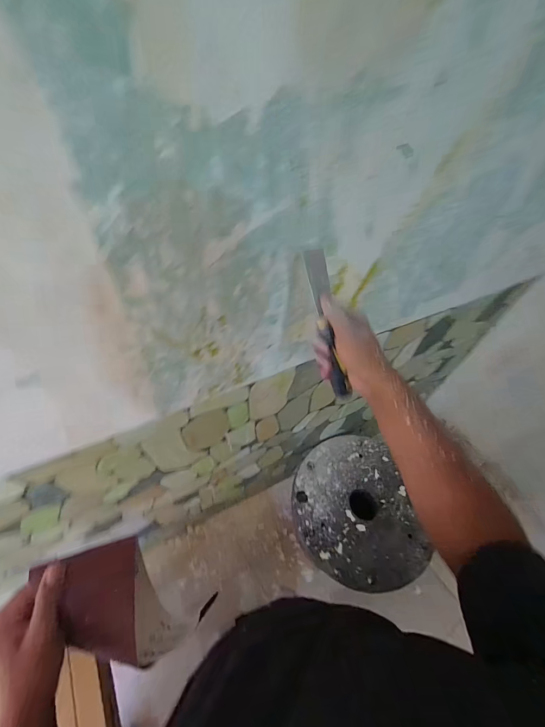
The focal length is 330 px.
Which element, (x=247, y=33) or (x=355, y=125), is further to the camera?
(x=355, y=125)

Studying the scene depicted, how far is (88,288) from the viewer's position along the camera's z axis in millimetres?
347

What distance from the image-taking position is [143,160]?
0.28 metres

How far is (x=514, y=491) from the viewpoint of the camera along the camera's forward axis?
1.41 meters

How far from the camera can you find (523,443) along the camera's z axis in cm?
136.8

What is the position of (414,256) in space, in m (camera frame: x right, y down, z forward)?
(0.260, -0.198, 0.609)

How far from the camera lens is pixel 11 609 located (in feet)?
1.06

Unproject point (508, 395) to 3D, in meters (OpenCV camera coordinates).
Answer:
(0.933, 0.123, 1.354)

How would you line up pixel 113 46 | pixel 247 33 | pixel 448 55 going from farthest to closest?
pixel 448 55 > pixel 247 33 > pixel 113 46

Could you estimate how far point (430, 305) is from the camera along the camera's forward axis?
0.81 metres

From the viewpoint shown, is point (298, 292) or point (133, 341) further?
point (298, 292)

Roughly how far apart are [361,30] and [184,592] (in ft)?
5.06

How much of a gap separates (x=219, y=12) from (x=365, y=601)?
153.4 cm

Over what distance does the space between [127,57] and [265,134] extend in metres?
0.13

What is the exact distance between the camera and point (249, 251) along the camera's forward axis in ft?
1.37

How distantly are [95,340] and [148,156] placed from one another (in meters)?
0.23

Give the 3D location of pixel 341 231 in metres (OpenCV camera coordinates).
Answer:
(0.095, -0.187, 0.463)

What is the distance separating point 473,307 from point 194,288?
0.91m

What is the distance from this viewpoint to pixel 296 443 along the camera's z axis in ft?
3.83

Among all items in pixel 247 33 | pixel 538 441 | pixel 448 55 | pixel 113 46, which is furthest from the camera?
pixel 538 441

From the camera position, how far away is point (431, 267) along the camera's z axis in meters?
0.66

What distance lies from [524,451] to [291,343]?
1252 millimetres

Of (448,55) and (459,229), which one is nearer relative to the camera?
(448,55)
